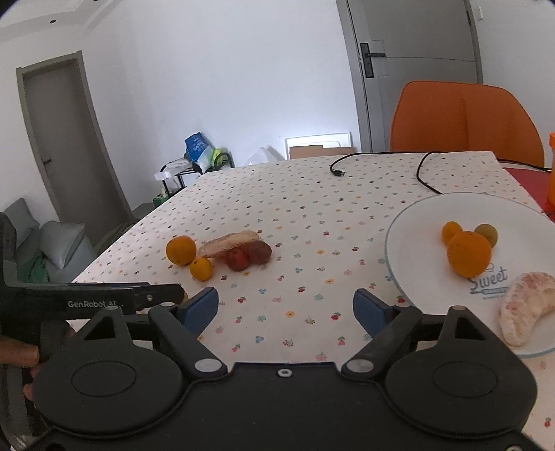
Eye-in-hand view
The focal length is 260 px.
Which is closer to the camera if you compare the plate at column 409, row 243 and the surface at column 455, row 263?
The surface at column 455, row 263, I think.
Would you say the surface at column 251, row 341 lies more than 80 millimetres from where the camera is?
Yes
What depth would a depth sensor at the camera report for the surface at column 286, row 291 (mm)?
The camera is 232 millimetres from the surface at column 286, row 291.
